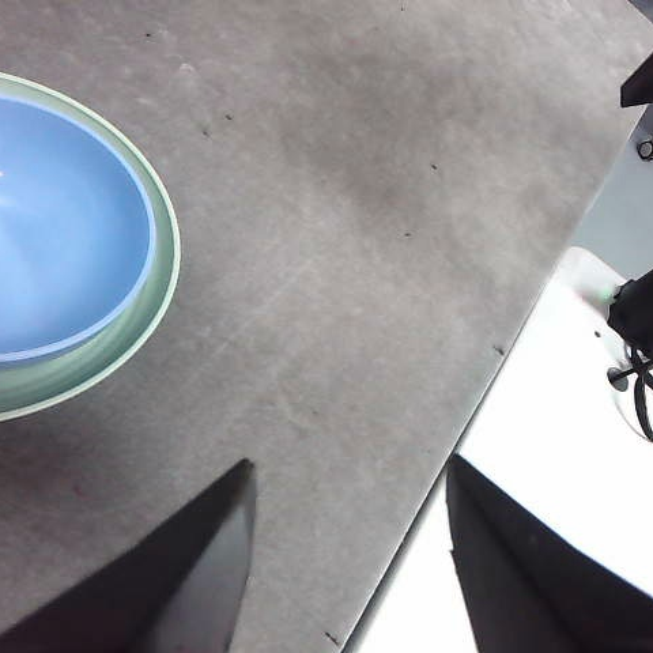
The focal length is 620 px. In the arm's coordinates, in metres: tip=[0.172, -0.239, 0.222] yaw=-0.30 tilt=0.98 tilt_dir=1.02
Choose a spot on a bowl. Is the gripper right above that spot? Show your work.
Bowl: at (18, 225)
Where the gripper would land: (198, 620)
Error right in the picture ≈ -0.119 m
Error up in the picture ≈ 0.175 m
Picture right, in the arm's axes = (cos(yaw), sin(yaw)) = (cos(-0.30), sin(-0.30)) = (0.955, -0.296)
Picture up, in the arm's axes = (-sin(yaw), cos(yaw)) = (0.296, 0.955)
Move = error right · picture right + error up · picture up = -0.119 · (0.955, -0.296) + 0.175 · (0.296, 0.955) = (-0.062, 0.202) m
New position = tip + move = (0.172, -0.239) + (-0.062, 0.202) = (0.110, -0.037) m
Distance to move = √((-0.062)² + 0.202²) = 0.211 m
Lined up (within 0.02 m)? 0.211 ≥ 0.02, so no
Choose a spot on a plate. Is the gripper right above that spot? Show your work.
Plate: at (159, 291)
Where the gripper would land: (198, 620)
Error right in the picture ≈ -0.046 m
Error up in the picture ≈ 0.138 m
Picture right, in the arm's axes = (cos(yaw), sin(yaw)) = (cos(-0.30), sin(-0.30)) = (0.955, -0.296)
Picture up, in the arm's axes = (-sin(yaw), cos(yaw)) = (0.296, 0.955)
Move = error right · picture right + error up · picture up = -0.046 · (0.955, -0.296) + 0.138 · (0.296, 0.955) = (-0.003, 0.145) m
New position = tip + move = (0.172, -0.239) + (-0.003, 0.145) = (0.169, -0.094) m
Distance to move = √((-0.003)² + 0.145²) = 0.145 m
Lined up (within 0.02 m)? 0.145 ≥ 0.02, so no
